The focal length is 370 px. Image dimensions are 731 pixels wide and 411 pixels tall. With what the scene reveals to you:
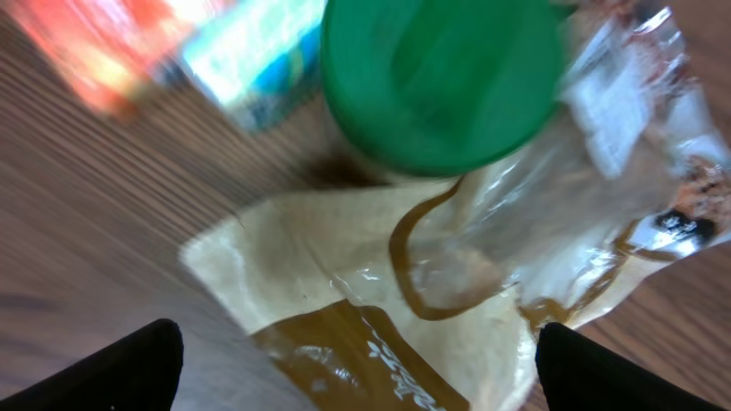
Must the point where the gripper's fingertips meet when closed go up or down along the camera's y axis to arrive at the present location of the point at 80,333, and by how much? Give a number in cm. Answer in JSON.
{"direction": "down", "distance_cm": 2.4}

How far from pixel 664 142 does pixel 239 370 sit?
21.0 cm

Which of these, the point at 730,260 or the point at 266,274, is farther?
the point at 730,260

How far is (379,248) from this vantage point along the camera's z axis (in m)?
0.129

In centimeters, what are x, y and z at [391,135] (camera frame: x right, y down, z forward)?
(0.7, -1.7, 9.2)

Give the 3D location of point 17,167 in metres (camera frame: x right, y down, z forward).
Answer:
(-0.153, -0.016, 0.163)

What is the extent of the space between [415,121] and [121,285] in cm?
15.4

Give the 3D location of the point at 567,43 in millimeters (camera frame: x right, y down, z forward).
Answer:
(53, -41, 95)

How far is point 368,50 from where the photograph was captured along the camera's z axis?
0.298 feet

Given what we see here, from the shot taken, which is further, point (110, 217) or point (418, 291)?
point (110, 217)

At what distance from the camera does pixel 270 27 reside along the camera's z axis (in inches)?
4.78

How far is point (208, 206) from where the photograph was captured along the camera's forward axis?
169 millimetres

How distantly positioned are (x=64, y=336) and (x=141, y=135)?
0.096 m

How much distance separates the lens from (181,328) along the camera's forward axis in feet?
0.552

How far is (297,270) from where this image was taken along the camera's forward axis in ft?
0.449

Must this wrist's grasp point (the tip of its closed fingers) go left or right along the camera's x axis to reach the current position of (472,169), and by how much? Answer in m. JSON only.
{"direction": "right", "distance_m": 0.028}

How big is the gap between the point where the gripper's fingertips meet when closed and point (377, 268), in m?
0.038

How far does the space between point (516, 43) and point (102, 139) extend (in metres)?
0.173

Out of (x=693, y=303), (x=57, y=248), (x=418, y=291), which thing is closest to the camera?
(x=418, y=291)

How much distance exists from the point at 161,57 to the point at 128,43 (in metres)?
0.012

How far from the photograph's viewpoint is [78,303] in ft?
0.541

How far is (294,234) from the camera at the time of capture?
13.3 centimetres

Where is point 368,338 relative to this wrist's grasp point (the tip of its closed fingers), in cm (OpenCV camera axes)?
(0.2, 1.5, 4.3)

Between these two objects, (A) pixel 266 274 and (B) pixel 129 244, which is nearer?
(A) pixel 266 274

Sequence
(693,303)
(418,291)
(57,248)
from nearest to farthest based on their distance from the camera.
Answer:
(418,291), (57,248), (693,303)

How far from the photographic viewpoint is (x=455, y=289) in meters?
0.134

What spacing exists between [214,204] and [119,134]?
5.3cm
